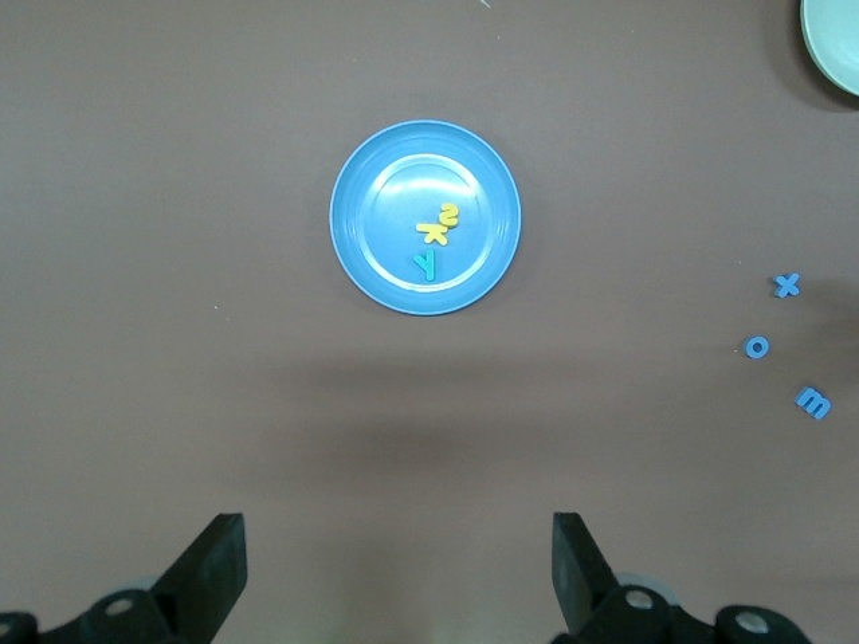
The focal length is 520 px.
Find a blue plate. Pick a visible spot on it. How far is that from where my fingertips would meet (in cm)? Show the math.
Where the fingertips would meet: pixel (401, 524), depth ≈ 16.4 cm
Blue plate: pixel (424, 200), depth ≈ 55.0 cm
Forward = object depth - fingertip depth = 55.0 - 16.4 = 38.6 cm
Right of the fingertips ≈ 0.1 cm
Down from the fingertips ≈ -19.7 cm
Distance = √(forward² + right² + down²) = √(38.6² + 0.1² + (-19.7)²) = 43.3 cm
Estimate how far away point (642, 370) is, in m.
0.588
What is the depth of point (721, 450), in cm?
60.3
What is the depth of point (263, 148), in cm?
55.0
